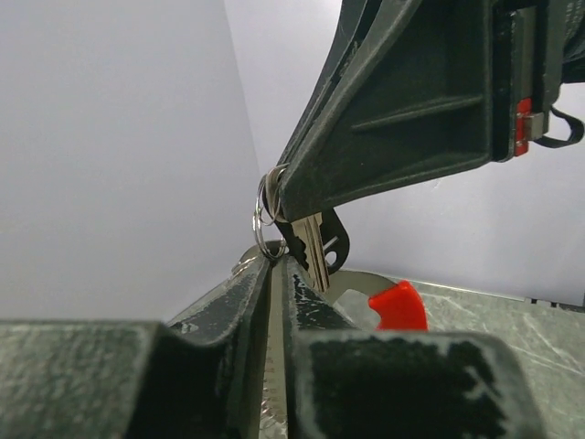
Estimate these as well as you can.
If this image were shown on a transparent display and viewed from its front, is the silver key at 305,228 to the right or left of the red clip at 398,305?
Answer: Left.
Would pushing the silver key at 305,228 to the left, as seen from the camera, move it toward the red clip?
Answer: No.
